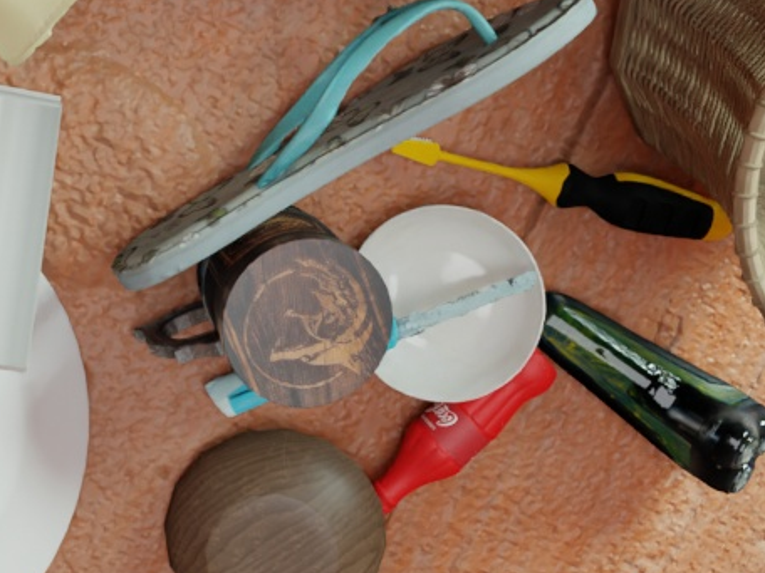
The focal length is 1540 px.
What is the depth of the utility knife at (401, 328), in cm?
79.5
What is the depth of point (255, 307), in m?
0.71
